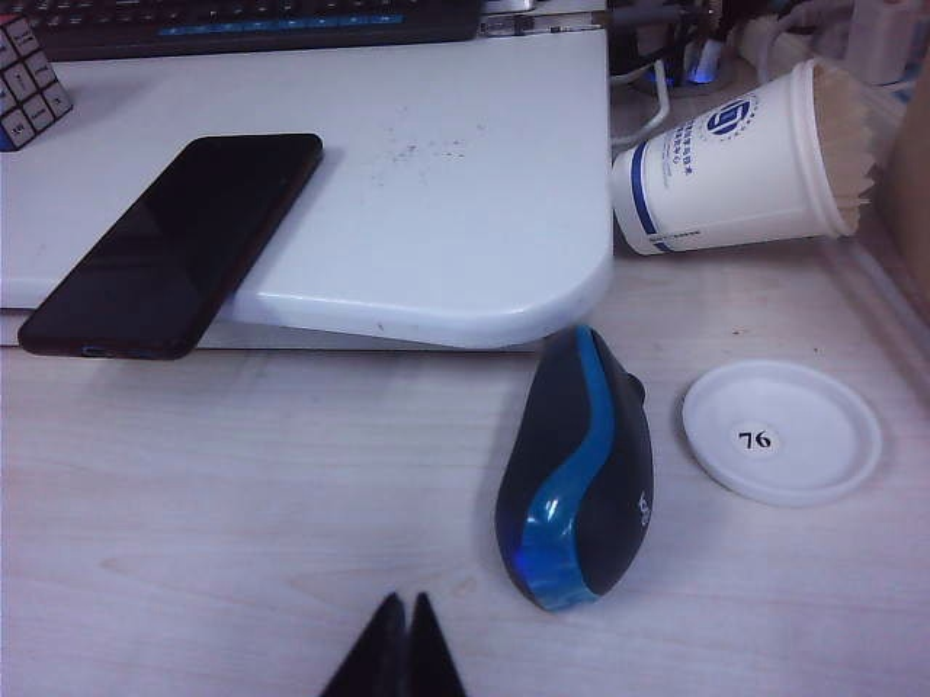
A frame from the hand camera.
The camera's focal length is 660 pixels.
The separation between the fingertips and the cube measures 16.8 inches.
